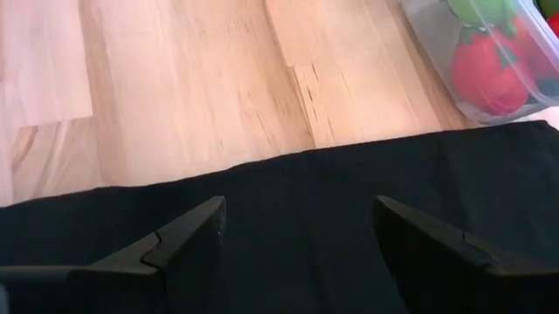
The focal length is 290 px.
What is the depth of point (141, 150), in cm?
18.0
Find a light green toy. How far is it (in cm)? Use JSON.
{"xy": [470, 12], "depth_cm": 18.8}
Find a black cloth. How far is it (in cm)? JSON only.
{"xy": [474, 175], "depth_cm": 21.4}
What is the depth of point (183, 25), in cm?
21.4
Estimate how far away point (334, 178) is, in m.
0.19
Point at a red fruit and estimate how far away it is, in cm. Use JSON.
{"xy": [490, 86], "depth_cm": 19.8}
